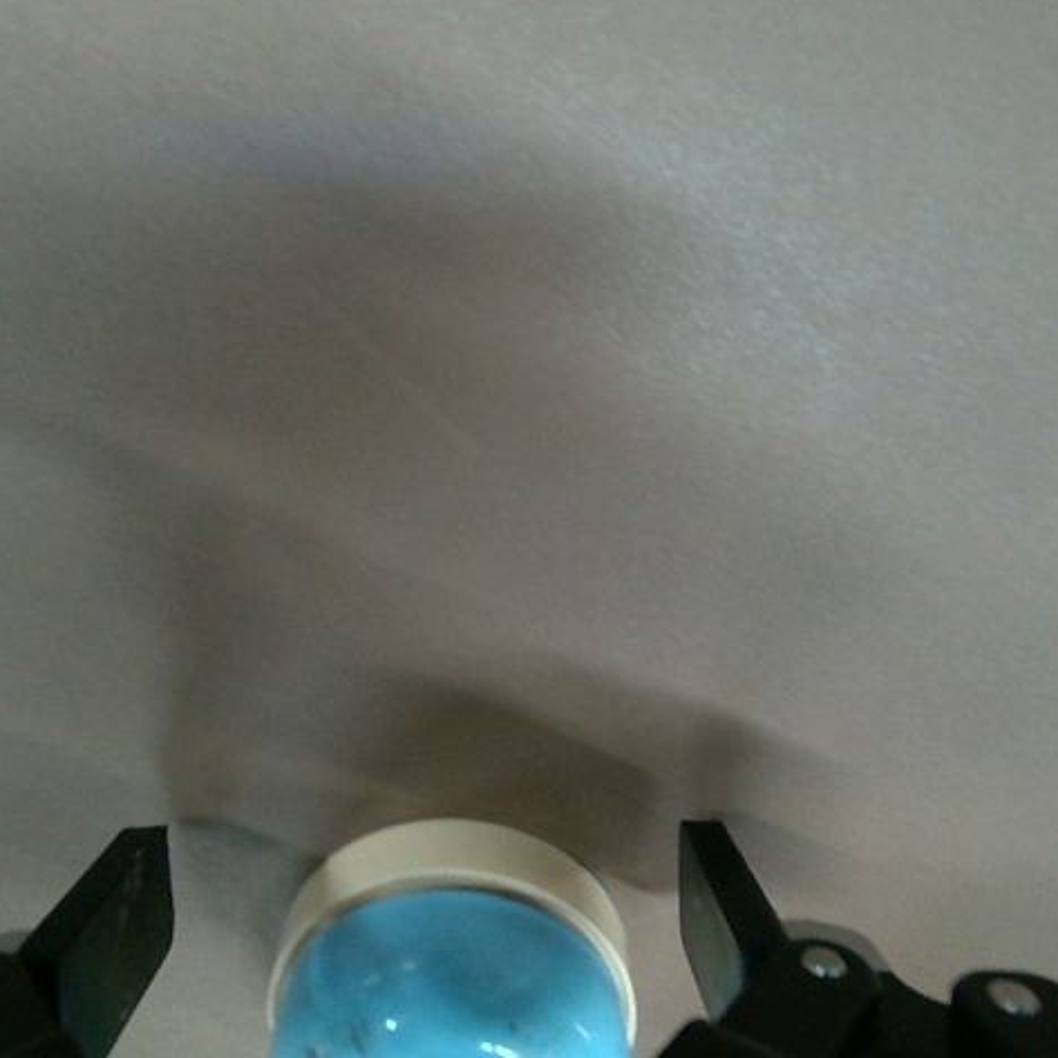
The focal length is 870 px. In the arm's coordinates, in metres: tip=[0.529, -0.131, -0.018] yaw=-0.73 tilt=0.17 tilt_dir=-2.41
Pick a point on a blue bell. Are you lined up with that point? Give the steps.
Blue bell: at (452, 971)
Where the gripper would land: (424, 839)
Error right in the image ≈ 0.007 m
Error up in the image ≈ 0.003 m
Image right, in the arm's axes = (cos(yaw), sin(yaw)) = (cos(-0.73), sin(-0.73)) = (0.745, -0.667)
Image up, in the arm's axes = (-sin(yaw), cos(yaw)) = (0.667, 0.745)
Move = error right × image right + error up × image up = 0.007 × (0.745, -0.667) + 0.003 × (0.667, 0.745) = (0.007, -0.002) m
New position = tip + move = (0.529, -0.131) + (0.007, -0.002) = (0.536, -0.133) m
Length of the move = √(0.007² + (-0.002)²) = 0.007 m
Lined up (within 0.02 m)? 0.007 < 0.02, so yes
